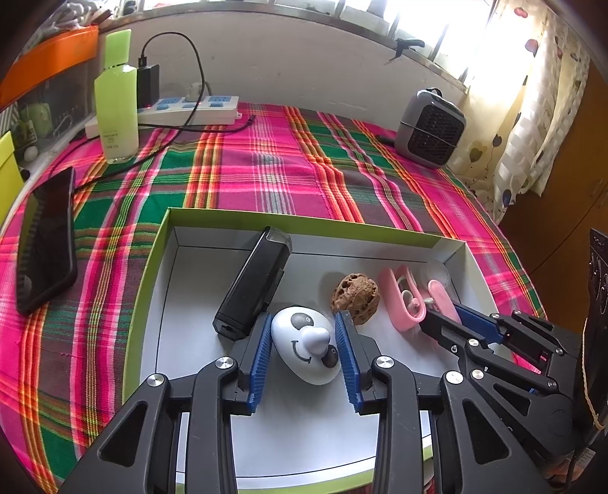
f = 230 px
Along the viewing direction, how far away is point (230, 292)?
Answer: Its depth is about 10.8 centimetres.
Using depth, how far is the white face-printed egg toy @ (304, 347) from point (288, 451)?
Answer: My estimate is 5.9 centimetres.
What's the camera depth reading for the shallow white box @ (160, 288)?
Answer: I'd say 11.4 centimetres.
For this image, is the camera closer to point (288, 451) or not, when compared with point (164, 288)? (Y/N)
Answer: Y
Where along the depth axis is the white face-printed egg toy @ (304, 347), counting from the camera?
Answer: Estimated at 10.4 centimetres.
Can you estimate how far point (164, 288) is from the shallow white box @ (160, 288)?
Answer: Around 0.7 centimetres.
What is the distance between the camera and point (317, 314)?
Answer: It's 12.1 centimetres away.
How much distance separates the camera from point (348, 223)?
Answer: Looks like 14.9 centimetres.
